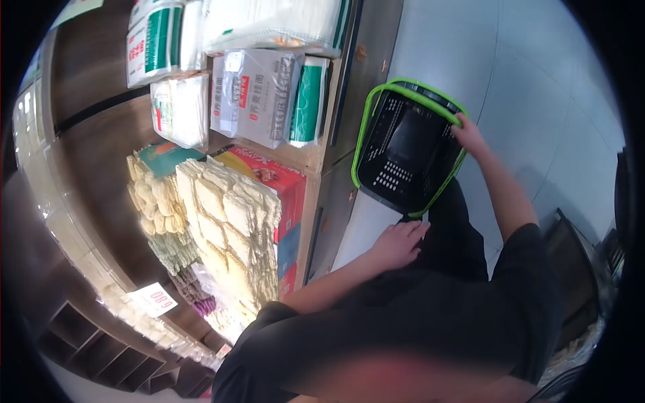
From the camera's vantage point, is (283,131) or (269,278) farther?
(269,278)

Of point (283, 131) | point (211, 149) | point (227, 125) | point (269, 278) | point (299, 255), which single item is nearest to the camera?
point (283, 131)

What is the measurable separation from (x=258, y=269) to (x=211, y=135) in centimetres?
51.2

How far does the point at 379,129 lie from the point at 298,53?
0.54 metres

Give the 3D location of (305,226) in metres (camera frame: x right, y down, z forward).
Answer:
(-0.040, 0.103, 0.790)

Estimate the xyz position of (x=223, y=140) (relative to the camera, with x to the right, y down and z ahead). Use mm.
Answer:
(-362, -235, 731)

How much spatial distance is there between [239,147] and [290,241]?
0.42m

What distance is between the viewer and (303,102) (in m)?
0.46

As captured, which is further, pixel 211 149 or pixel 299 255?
pixel 299 255

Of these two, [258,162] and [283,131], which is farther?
[258,162]

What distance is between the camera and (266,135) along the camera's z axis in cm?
46.7

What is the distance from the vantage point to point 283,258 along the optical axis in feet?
2.65

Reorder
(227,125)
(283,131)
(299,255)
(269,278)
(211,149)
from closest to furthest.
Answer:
(283,131)
(227,125)
(211,149)
(269,278)
(299,255)

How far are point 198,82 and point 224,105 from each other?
0.485 ft

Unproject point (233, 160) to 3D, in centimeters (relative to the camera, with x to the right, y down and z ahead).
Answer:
(-28.6, -13.8, 67.4)

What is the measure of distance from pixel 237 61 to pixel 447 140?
993mm

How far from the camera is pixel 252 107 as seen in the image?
0.45 meters

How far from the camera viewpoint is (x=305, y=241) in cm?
82.2

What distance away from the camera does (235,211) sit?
0.51m

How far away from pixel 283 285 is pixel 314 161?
1.998 ft

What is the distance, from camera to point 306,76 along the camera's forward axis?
415 millimetres

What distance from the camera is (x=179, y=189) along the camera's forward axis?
1.918ft

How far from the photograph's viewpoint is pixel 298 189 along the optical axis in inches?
26.13
